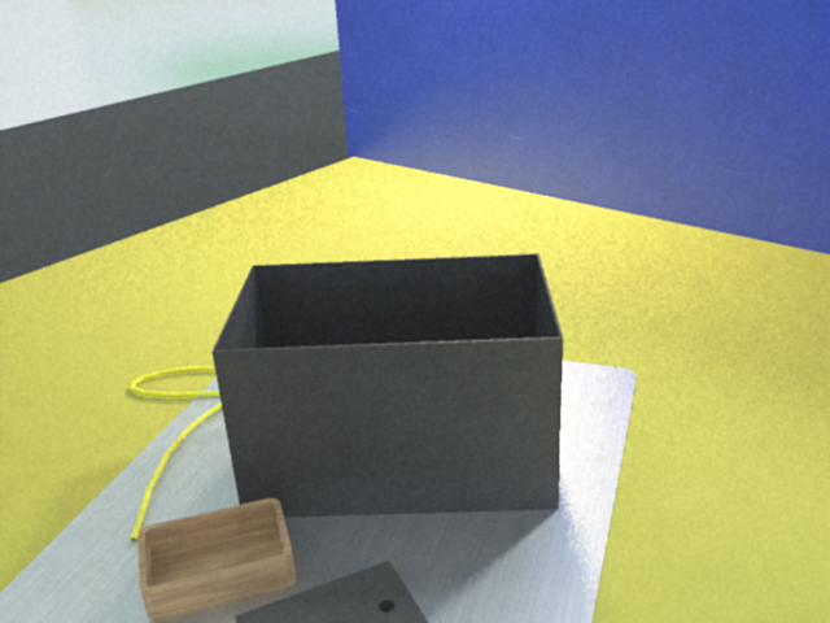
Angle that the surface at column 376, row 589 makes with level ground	0°
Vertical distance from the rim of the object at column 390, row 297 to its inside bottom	12.8 centimetres
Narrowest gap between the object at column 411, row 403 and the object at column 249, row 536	0.8 centimetres
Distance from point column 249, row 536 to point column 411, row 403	14.0 centimetres
